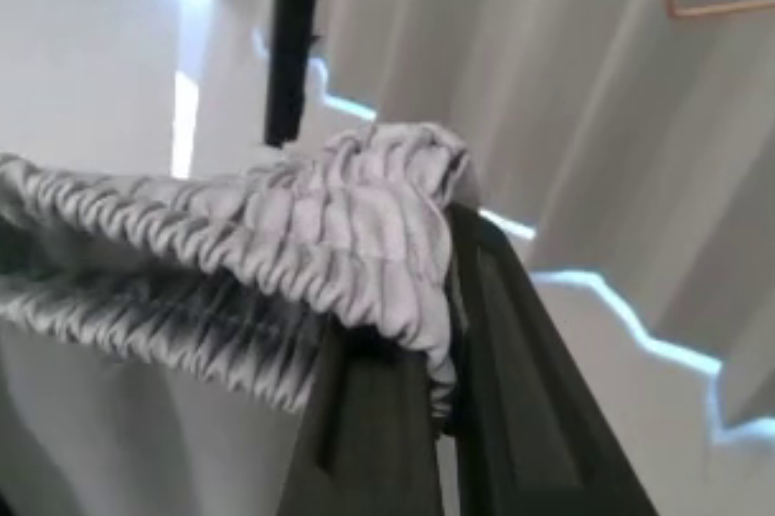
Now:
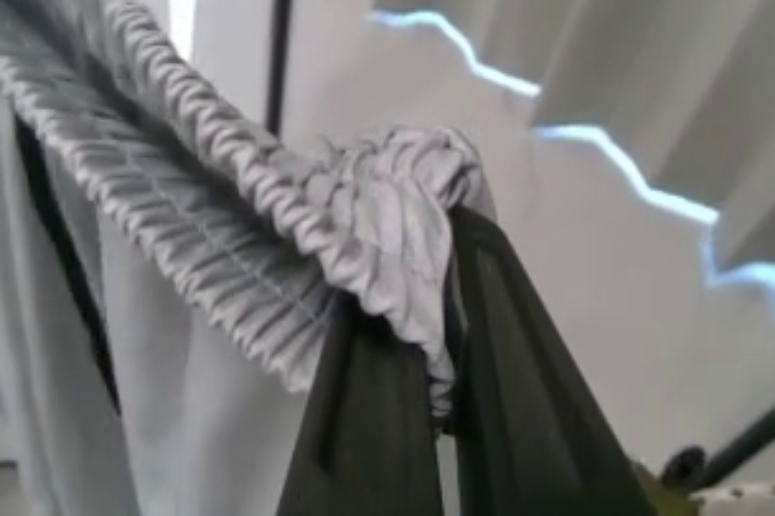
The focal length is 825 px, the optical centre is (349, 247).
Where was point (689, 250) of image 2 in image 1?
[693, 403]
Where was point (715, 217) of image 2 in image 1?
[719, 367]
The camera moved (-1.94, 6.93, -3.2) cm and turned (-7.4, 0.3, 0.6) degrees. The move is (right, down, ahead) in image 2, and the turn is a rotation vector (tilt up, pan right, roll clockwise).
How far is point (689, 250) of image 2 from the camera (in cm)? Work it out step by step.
Match in image 1: (693, 403)
Lens distortion: small
With the camera's turn undone = (693, 403) rotated by (7.4, -0.3, -0.6) degrees = (684, 291)
Shift in y = 291 - 250 = 41 px
Pixels from centre = 291 - 247 = 44 px
Depth = (focal length · move down - pixels from centre · move ahead) / shift = (825 · 6.93 - 44 · (-3.2)) / 41 = (5717.25 - (-140.8)) / 41 = 5858.05 / 41 = 142.9 cm
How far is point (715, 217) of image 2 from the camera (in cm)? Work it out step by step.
Match in image 1: (719, 367)
Lens distortion: small
With the camera's turn undone = (719, 367) rotated by (7.4, -0.3, -0.6) degrees = (711, 256)
Shift in y = 256 - 217 = 39 px
Pixels from centre = 256 - 247 = 9 px
Depth = (focal length · move down - pixels from centre · move ahead) / shift = (825 · 6.93 - 9 · (-3.2)) / 39 = (5717.25 - (-28.8)) / 39 = 5746.05 / 39 = 147.3 cm
